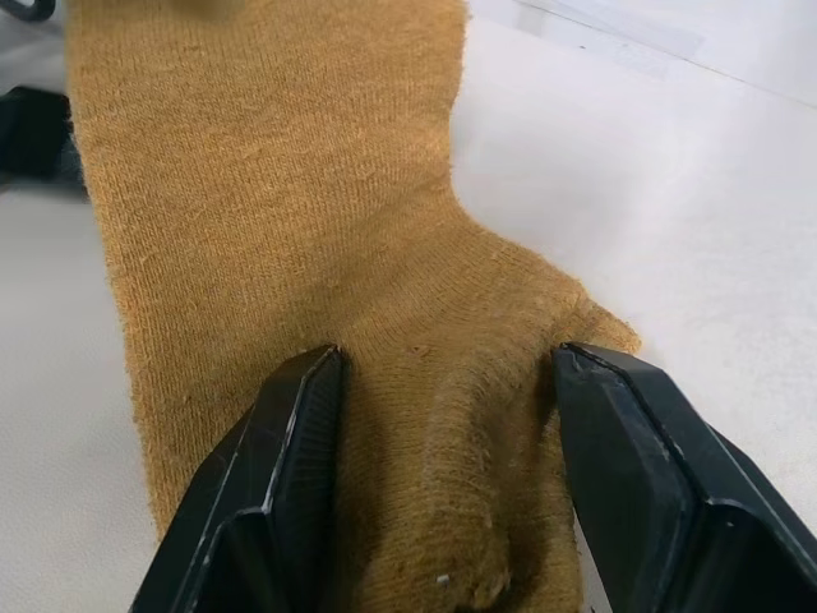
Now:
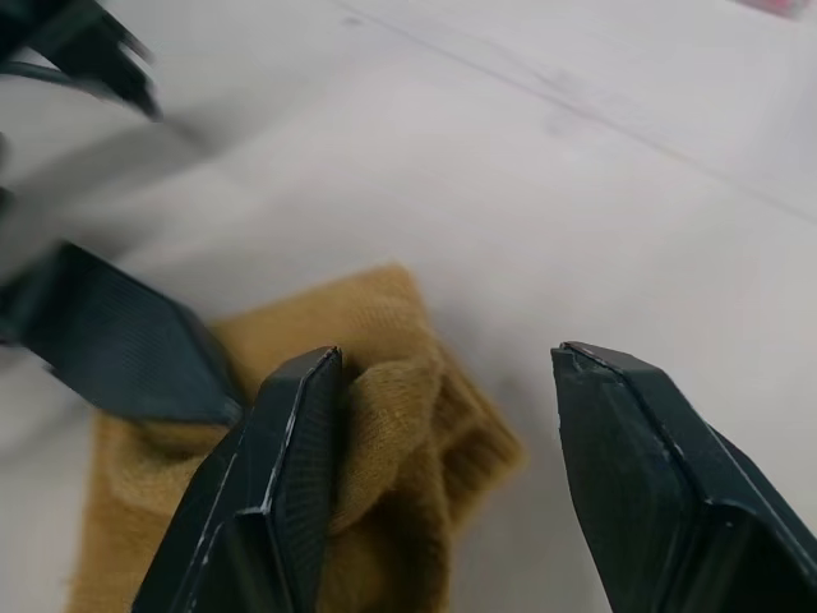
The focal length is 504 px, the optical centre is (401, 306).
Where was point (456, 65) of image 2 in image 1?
out of view
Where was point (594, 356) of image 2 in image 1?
on the gripper
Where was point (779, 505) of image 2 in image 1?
on the gripper
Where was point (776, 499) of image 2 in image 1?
on the gripper
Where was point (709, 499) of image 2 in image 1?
on the gripper
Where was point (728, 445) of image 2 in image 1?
on the gripper
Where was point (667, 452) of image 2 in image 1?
on the gripper
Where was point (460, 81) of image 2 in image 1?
out of view
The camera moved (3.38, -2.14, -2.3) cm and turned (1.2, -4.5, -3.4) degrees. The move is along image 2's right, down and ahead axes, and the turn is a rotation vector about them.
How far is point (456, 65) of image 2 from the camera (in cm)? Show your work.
In image 1: out of view, so can't triangulate
Depth by eye: about 24.5 cm
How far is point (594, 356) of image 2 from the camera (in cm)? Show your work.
In image 1: it moves with the camera, so can't triangulate
Depth by eye: about 8.4 cm
